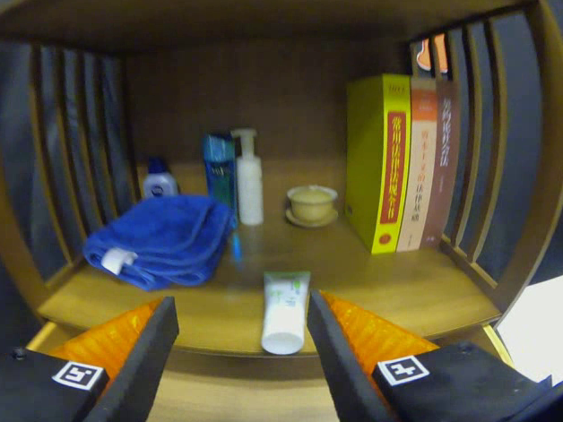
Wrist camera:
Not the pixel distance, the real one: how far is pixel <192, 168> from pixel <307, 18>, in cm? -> 36
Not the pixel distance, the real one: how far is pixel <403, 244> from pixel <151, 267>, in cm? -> 37
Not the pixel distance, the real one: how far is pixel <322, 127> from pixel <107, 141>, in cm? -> 38
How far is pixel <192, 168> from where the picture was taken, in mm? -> 523
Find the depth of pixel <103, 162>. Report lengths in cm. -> 41
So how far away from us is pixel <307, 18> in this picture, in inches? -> 13
